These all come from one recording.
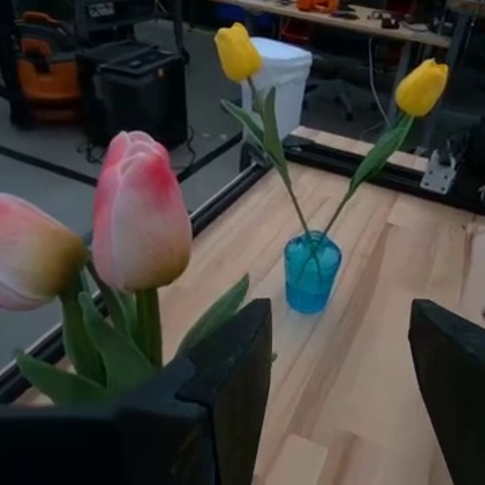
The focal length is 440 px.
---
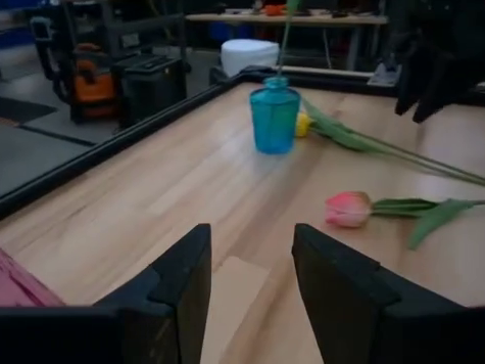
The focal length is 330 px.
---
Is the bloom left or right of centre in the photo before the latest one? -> left
